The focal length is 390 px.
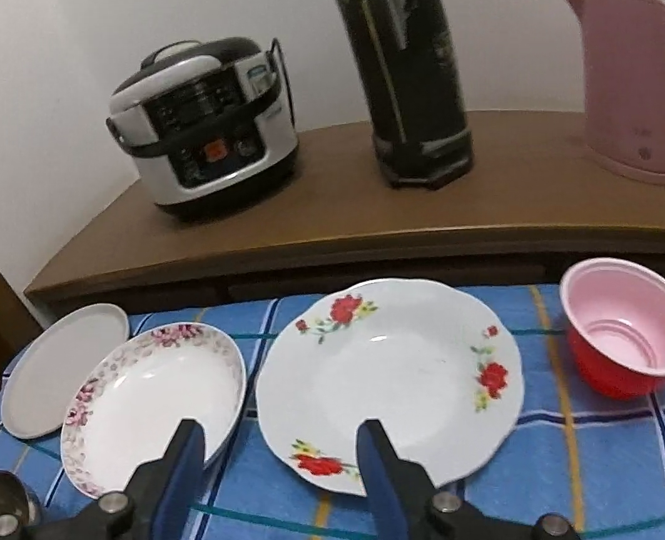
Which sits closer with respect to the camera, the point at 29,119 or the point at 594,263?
the point at 594,263

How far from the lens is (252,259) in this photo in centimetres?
37.7

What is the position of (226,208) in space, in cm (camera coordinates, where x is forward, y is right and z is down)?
(46.4, -12.9, -7.9)

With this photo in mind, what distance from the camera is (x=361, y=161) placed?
1.622 feet

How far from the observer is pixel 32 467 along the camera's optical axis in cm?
24.9

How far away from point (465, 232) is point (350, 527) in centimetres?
24.8

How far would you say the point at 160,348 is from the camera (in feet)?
1.069

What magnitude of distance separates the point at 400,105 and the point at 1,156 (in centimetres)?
60.1

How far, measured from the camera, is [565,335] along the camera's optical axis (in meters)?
0.261

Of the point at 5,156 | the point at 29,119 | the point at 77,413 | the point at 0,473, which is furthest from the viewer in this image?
the point at 29,119

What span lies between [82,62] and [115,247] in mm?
488

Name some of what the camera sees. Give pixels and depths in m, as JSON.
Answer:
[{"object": "rose plate", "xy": [389, 380], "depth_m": 0.264}]

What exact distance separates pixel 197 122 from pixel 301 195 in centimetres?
14.5

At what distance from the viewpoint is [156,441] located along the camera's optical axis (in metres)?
0.255

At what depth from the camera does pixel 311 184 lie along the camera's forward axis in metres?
0.465

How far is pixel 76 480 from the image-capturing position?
20.5cm

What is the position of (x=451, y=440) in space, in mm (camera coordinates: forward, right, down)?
(208, 75, 99)

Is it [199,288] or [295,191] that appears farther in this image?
[295,191]
